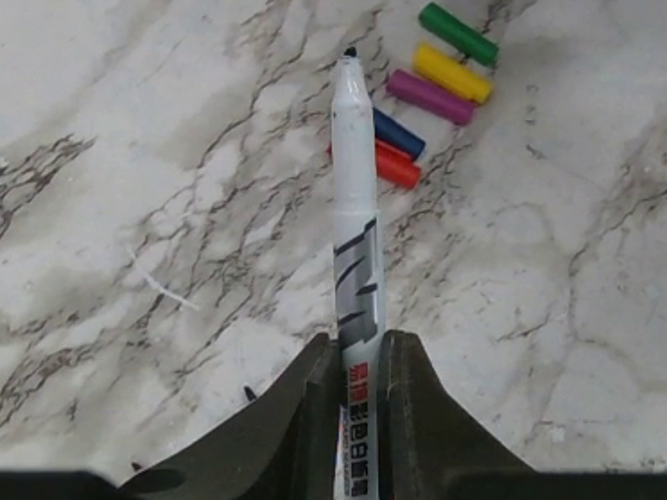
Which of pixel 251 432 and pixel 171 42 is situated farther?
pixel 171 42

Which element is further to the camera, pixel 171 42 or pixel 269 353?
pixel 171 42

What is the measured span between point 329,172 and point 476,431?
0.234 metres

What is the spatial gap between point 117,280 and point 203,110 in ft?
0.282

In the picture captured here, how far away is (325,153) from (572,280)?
12.5 cm

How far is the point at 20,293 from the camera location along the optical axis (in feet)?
0.933

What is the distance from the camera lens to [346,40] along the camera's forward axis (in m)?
0.342

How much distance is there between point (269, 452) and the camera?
8.4cm

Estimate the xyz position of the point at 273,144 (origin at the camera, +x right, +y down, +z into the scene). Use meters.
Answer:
(-0.026, -0.047, 0.319)

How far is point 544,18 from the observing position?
360 millimetres

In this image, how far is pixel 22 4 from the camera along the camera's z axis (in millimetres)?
332

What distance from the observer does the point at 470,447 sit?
0.275 ft

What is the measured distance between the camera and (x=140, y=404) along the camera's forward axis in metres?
0.273

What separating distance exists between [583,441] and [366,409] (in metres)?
0.175

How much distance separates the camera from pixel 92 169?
0.306 m

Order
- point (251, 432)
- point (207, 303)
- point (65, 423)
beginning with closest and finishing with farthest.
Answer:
point (251, 432), point (65, 423), point (207, 303)

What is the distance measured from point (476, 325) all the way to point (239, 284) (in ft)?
0.331

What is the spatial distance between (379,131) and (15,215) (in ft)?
0.511

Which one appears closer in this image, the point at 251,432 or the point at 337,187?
the point at 251,432

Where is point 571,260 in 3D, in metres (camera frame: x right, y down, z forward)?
(0.108, 0.005, 0.312)

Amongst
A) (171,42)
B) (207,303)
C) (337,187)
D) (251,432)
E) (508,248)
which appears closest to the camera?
(251,432)

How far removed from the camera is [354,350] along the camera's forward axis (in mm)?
144

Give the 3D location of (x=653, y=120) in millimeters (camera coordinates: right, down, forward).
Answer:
(162, -66, 344)
